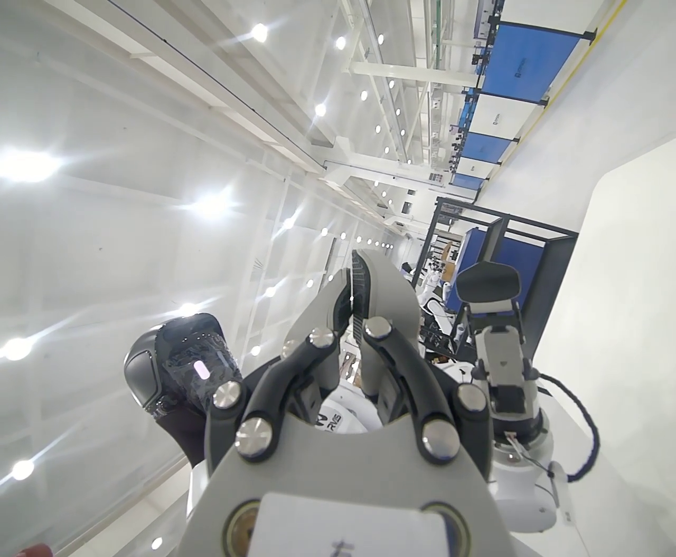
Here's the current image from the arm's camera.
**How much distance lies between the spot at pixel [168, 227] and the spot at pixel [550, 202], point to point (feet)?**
14.2 ft.

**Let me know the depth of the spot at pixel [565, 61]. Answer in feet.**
9.1 ft.

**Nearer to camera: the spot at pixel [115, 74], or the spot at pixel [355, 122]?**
The spot at pixel [115, 74].

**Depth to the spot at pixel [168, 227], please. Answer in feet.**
10.1 ft.

